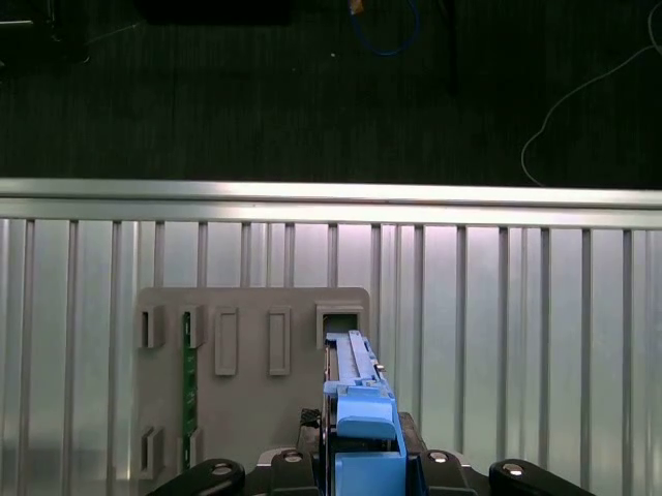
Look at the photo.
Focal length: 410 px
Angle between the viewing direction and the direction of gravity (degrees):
2
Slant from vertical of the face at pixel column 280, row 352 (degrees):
89
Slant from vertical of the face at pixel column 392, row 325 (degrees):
90
